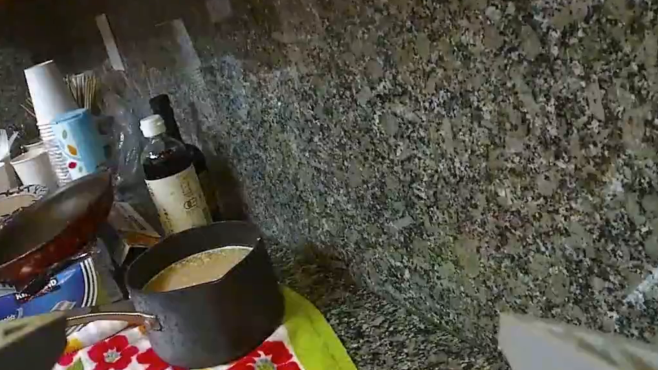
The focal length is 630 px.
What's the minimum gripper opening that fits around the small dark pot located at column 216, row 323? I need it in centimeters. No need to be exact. 13 cm.
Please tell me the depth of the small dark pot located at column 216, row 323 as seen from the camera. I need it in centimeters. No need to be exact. 59 cm.
